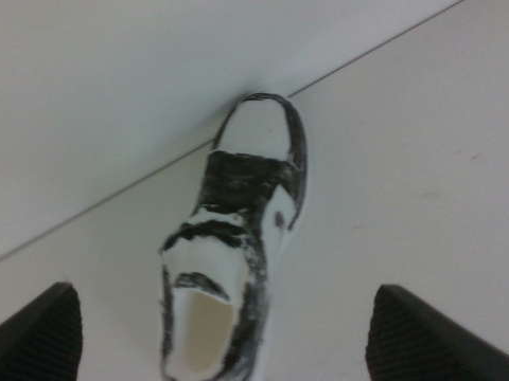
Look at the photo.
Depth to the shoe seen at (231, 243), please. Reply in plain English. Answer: Approximately 0.206 meters.
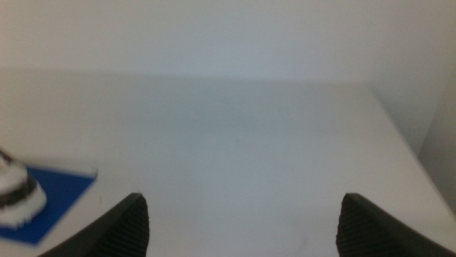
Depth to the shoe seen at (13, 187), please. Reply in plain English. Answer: Approximately 0.308 meters.
